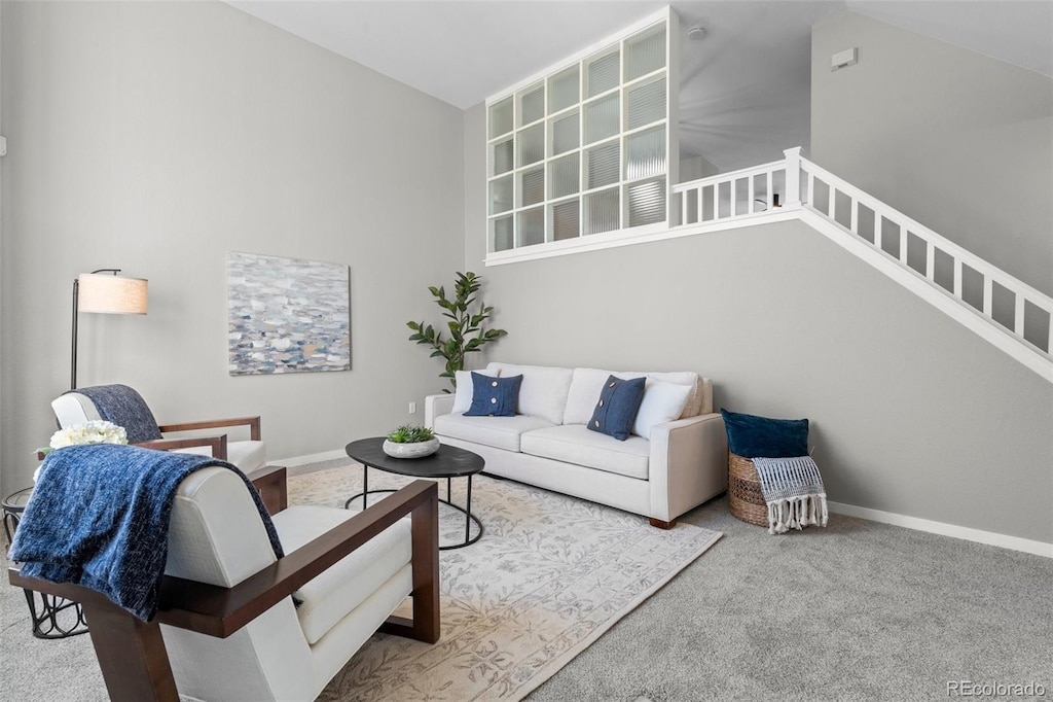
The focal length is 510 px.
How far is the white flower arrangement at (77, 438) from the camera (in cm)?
159.6
